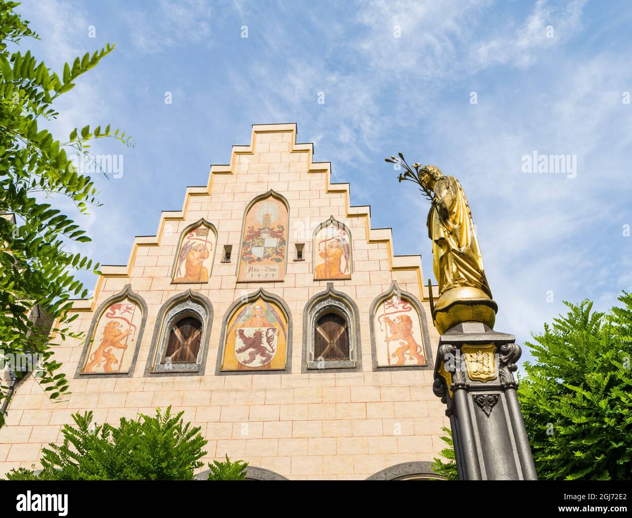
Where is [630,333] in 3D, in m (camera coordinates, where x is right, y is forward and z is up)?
(4.46, 7.00, -1.06)

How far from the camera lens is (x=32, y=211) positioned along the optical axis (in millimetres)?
4471

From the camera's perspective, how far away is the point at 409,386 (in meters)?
11.0

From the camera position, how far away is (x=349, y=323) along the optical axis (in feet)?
40.3

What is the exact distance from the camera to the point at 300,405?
35.8ft

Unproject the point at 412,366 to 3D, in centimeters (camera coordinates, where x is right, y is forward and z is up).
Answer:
(220, 1132, -246)

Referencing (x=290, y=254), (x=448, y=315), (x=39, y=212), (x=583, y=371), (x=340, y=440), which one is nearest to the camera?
(x=39, y=212)

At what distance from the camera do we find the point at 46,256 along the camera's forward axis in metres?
4.51

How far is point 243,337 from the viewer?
12.1m

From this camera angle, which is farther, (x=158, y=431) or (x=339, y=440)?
(x=339, y=440)

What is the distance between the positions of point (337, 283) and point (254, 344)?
2.67 m

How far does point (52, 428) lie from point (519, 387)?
956 cm

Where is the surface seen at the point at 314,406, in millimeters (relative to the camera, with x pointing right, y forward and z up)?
(-38, 10872, -3225)

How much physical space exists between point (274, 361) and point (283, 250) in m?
3.32

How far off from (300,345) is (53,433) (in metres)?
5.64

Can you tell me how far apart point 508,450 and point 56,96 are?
16.7ft

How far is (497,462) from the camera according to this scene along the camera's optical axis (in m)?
4.55

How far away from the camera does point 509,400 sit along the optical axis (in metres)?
4.89

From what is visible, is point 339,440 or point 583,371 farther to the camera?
point 339,440

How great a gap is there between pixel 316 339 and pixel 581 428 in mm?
6768

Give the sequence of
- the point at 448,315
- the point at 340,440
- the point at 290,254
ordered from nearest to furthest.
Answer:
the point at 448,315 → the point at 340,440 → the point at 290,254

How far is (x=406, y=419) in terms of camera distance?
10.6 m

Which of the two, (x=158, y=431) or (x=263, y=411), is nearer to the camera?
(x=158, y=431)
